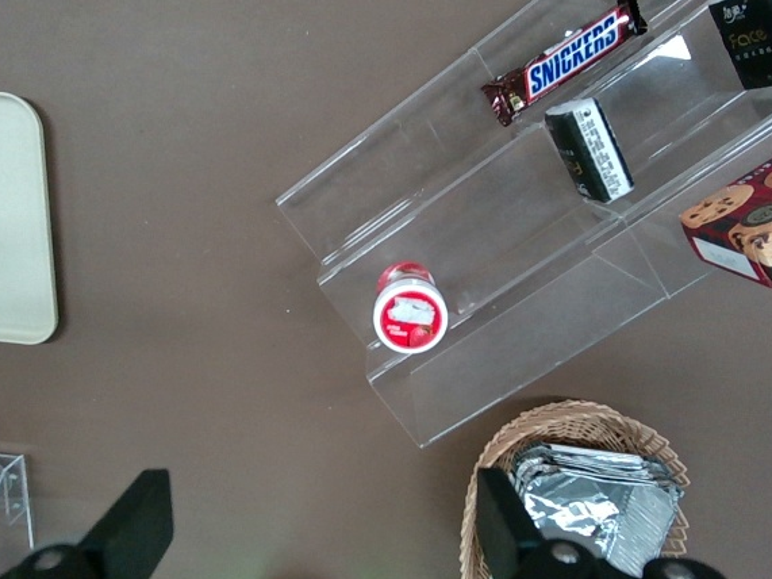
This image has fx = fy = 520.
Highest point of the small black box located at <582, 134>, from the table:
5.7 in.
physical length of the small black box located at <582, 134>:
3.0 in.
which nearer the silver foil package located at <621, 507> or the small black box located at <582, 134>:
The small black box.
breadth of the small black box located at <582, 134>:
1.6 in.
